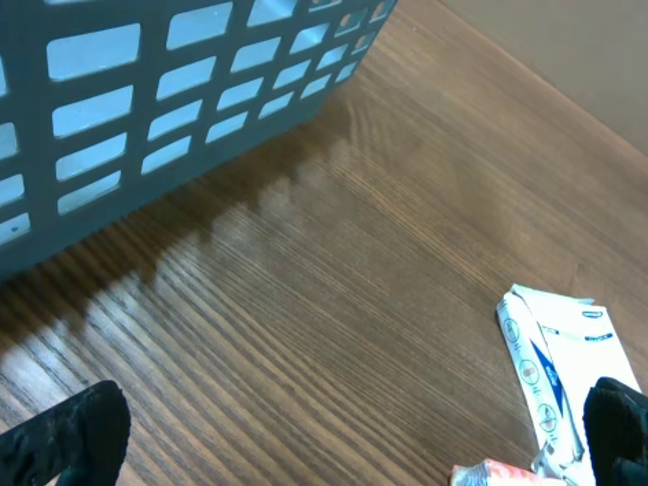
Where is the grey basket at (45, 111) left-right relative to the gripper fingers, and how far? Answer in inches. left 3.6 inches
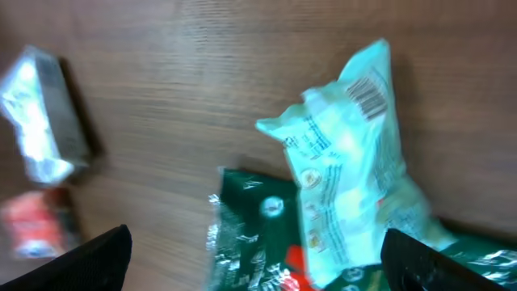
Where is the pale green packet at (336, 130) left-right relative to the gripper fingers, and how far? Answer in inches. right 1.6 inches
